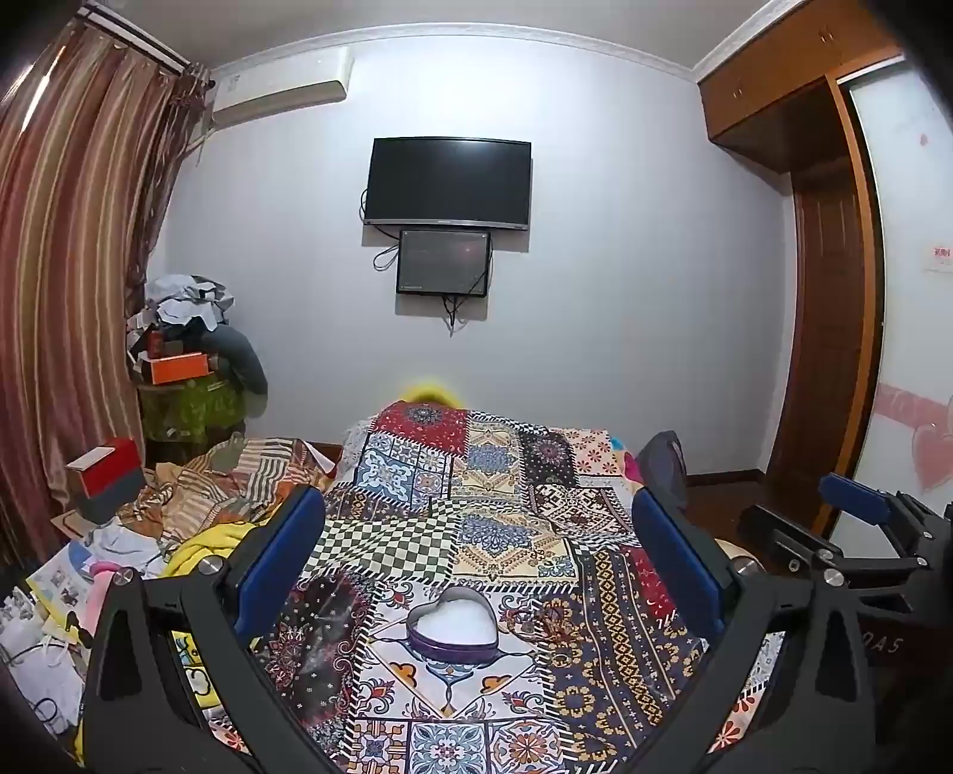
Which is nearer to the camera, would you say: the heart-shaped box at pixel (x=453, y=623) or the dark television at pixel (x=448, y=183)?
The closer one is the heart-shaped box.
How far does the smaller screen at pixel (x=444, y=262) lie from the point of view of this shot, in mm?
Maybe 1520 mm.
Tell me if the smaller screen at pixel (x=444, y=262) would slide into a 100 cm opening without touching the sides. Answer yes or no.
yes
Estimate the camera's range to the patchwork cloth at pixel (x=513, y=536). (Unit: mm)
Close to 517 mm.
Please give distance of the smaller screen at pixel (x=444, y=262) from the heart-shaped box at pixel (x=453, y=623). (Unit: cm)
approx 142.0 cm
